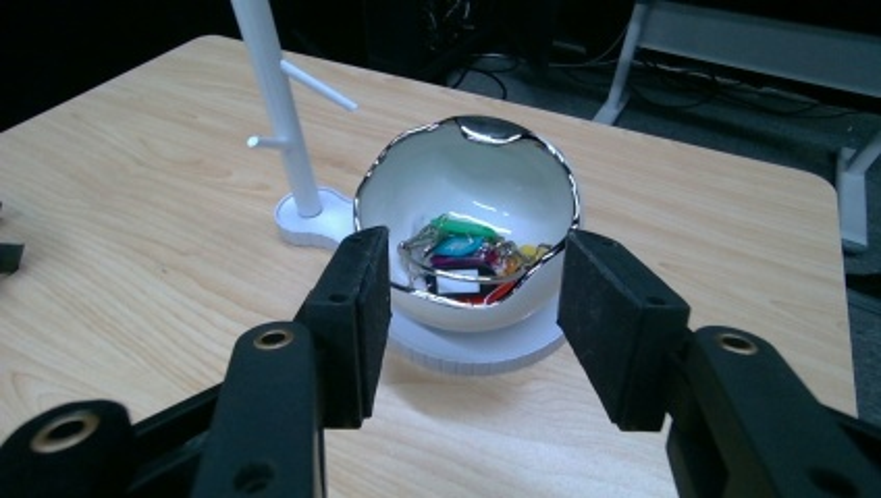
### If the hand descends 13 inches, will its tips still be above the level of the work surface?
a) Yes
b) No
b) No

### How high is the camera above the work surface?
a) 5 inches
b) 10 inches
b) 10 inches

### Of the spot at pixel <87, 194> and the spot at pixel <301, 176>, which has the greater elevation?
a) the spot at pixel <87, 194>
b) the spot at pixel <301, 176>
b) the spot at pixel <301, 176>

